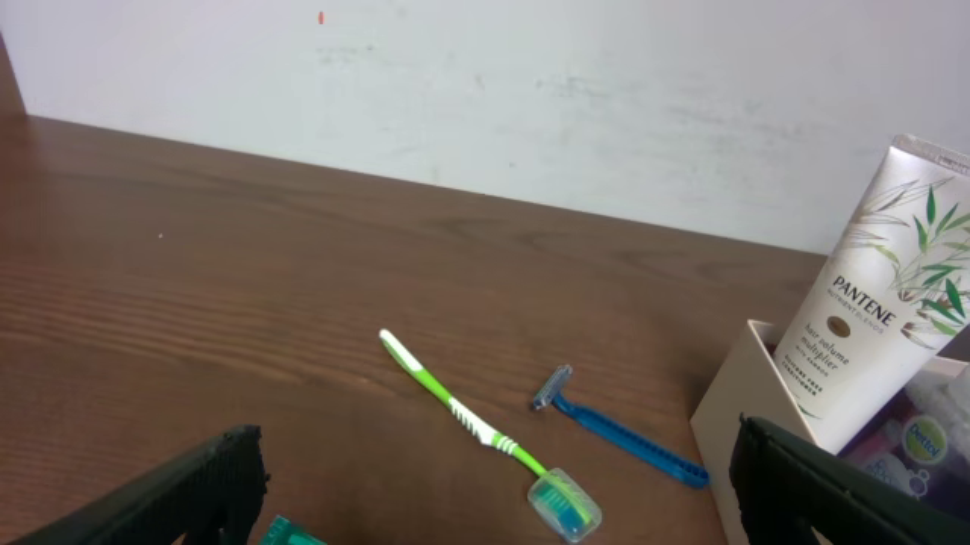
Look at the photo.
**Question:** How much left-right adjustment before the fingers are lined up with the blue razor at (622, 436)?
1: right 8.6 centimetres
2: left 8.6 centimetres
**Answer:** 1

**Question:** Fingertips: closer than 26 centimetres to the green toothbrush at (567, 507)?
1: No
2: Yes
**Answer:** 2

**Question:** How far does the hand have to reach forward to get level with the white tube at (884, 311)?
1: 6.7 centimetres
2: 12.6 centimetres
3: 3.6 centimetres
4: 23.7 centimetres
**Answer:** 2

**Question:** The blue razor at (622, 436): still ahead of the fingertips after they advance 6.9 centimetres in the direction they face?
1: No
2: Yes
**Answer:** 2

**Question:** For the white tube at (884, 311), what's the left/right correction for the gripper?
1: right 18.5 centimetres
2: left 18.5 centimetres
**Answer:** 1

